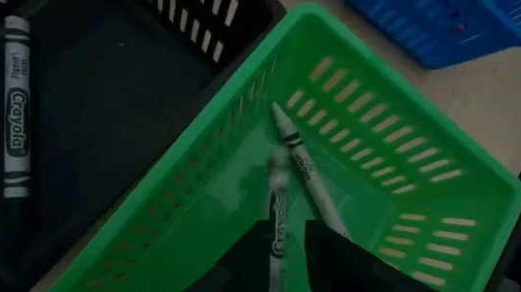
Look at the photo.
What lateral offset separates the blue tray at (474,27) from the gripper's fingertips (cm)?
8.6 cm right
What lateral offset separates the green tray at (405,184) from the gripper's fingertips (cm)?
6.0 cm right
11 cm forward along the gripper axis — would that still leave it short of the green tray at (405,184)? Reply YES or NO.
NO
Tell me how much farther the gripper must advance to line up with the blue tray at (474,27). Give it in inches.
2.3 in
